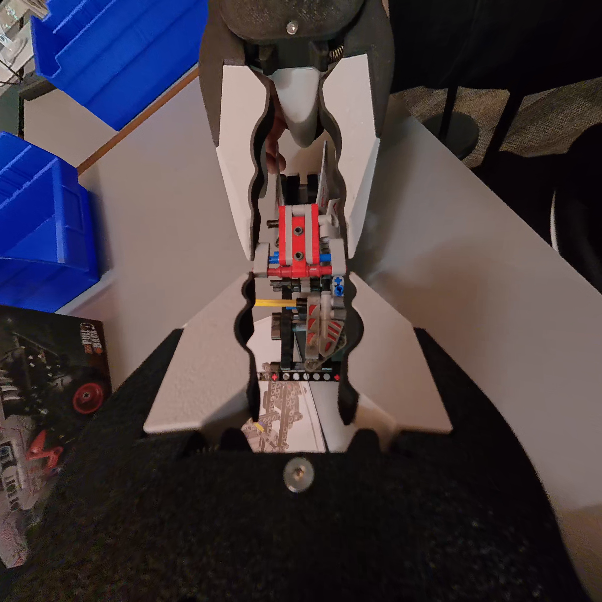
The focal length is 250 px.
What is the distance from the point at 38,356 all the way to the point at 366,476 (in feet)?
1.09

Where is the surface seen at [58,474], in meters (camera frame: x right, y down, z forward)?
(-0.207, 0.147, 0.215)

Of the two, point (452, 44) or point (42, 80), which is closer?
point (452, 44)

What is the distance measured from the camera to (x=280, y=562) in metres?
0.04

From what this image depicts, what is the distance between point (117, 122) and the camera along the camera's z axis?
0.42 m

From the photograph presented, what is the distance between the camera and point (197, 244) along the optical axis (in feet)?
1.00

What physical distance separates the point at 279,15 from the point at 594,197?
27.2cm

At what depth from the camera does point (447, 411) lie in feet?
0.21

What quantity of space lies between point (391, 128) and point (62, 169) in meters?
0.45

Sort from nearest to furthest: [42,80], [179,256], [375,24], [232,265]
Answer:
[375,24], [232,265], [179,256], [42,80]

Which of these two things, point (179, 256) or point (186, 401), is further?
point (179, 256)

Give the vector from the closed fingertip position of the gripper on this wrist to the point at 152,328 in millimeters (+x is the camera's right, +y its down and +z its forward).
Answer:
(-175, 47, 144)

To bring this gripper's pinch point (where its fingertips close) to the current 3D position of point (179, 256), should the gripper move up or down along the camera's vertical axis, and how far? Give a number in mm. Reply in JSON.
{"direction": "up", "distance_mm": 40}

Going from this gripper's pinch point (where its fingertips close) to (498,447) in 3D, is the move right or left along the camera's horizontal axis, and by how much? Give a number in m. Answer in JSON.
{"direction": "right", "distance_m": 0.045}

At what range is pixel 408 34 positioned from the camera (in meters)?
0.19

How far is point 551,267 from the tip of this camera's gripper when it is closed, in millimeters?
184

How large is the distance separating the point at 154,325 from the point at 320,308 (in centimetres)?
23.2

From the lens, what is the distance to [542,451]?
161mm

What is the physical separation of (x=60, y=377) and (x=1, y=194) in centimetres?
33.9

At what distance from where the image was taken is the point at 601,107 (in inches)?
34.22

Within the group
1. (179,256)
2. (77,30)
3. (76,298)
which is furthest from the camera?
(77,30)

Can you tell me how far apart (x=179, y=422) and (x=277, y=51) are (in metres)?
0.18

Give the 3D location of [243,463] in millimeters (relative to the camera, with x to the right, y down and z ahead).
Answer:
(-12, 33, 51)

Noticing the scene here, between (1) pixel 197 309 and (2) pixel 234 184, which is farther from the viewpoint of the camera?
(1) pixel 197 309

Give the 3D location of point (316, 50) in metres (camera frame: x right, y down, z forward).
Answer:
(0.008, -0.129, 0.130)

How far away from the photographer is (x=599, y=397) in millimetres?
158

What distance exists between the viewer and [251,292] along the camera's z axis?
12.4 centimetres
